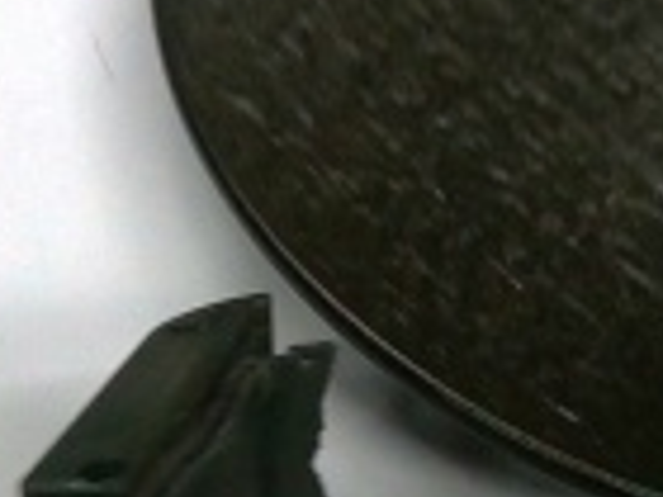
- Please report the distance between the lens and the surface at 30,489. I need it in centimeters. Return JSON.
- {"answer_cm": 7.2}
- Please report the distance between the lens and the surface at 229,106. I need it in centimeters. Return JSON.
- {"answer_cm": 15.3}
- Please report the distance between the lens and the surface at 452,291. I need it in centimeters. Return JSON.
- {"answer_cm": 13.7}
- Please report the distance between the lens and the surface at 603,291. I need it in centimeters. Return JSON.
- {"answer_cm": 14.0}
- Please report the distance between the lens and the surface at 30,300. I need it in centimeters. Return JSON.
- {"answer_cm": 15.7}
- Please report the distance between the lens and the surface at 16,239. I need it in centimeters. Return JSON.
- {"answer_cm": 16.4}
